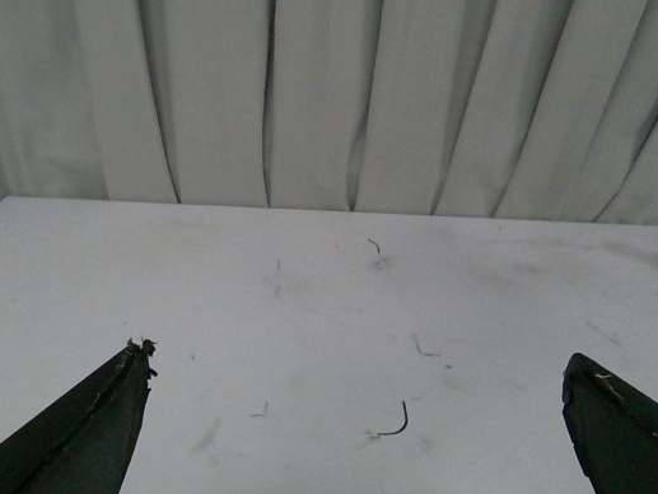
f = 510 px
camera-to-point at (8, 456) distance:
7 cm
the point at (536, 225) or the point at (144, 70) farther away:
The point at (536, 225)
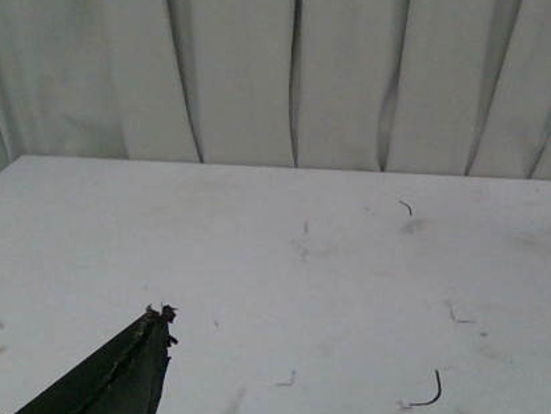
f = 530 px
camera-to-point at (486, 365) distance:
42 cm
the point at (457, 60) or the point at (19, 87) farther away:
The point at (19, 87)
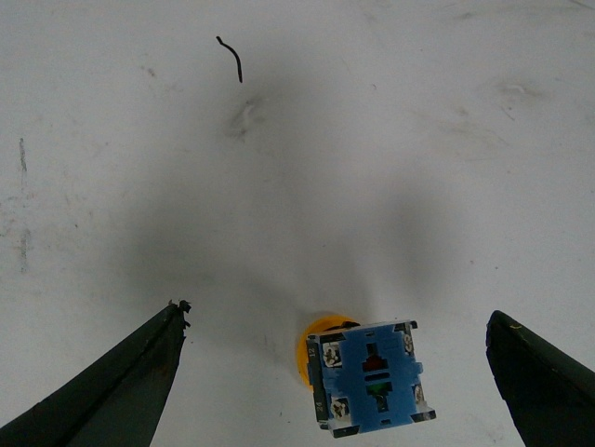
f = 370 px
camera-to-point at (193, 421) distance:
17 cm
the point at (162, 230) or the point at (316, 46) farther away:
The point at (316, 46)
